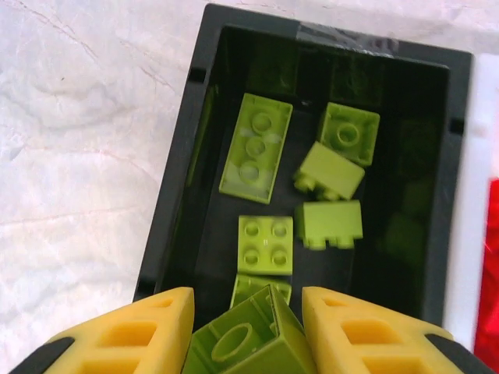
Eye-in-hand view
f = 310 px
**Jaw opening for the lime green brick at (266, 237), in cm? No need to be exact. Just the number.**
3

**Is the green lego at (252, 164)'s width bigger than 1.6 centimeters? True or false?**
True.

**how big is the green lego at (252, 164) lengthwise
Give it in cm. No need to be exact. Just the number.**
6

**Camera distance of the green lego at (252, 164), in cm? No need to be exact. Just the number.**
19

